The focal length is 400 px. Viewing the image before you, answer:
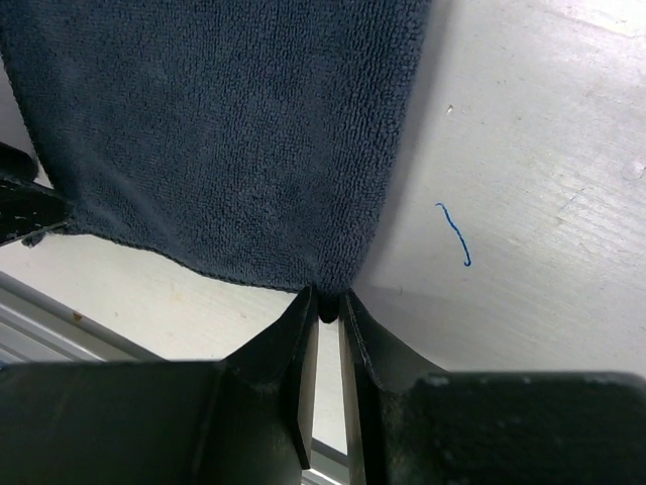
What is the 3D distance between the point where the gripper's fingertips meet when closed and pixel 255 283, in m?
0.031

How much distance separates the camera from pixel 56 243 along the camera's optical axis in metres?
0.197

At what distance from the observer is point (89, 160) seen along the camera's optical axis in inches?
6.32

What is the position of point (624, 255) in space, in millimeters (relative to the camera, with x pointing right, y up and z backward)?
(84, -2, -112)

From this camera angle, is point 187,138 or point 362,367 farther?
point 187,138

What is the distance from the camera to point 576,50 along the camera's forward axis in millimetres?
95

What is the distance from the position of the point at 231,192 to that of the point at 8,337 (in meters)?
0.220

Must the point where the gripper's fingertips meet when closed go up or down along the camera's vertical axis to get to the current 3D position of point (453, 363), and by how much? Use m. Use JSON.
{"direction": "down", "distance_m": 0.025}

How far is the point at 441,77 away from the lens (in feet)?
0.352

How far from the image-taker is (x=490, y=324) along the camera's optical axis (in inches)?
5.39

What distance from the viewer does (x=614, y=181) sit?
0.344 feet

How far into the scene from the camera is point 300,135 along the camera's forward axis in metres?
0.127

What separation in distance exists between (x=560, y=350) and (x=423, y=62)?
103 mm

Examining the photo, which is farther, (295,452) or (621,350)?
(621,350)

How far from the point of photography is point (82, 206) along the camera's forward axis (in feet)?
0.562

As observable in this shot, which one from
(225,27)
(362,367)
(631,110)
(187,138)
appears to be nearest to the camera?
(362,367)

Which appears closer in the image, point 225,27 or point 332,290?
point 225,27

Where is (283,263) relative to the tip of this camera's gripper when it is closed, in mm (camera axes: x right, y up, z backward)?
(-17, 12, -3)

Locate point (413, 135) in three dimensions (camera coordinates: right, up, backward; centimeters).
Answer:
(2.4, 3.3, -11.7)

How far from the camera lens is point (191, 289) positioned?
179mm

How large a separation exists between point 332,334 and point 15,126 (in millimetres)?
162

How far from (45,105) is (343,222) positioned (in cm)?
13.0

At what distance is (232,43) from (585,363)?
6.04 inches

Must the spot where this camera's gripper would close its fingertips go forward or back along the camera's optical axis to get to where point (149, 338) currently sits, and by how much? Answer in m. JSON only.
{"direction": "forward", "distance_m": 0.058}

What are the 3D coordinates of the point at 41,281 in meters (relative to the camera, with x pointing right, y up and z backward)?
(-0.160, -0.018, -0.217)

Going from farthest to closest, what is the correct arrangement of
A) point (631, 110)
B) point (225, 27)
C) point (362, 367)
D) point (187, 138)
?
point (187, 138) → point (225, 27) → point (631, 110) → point (362, 367)
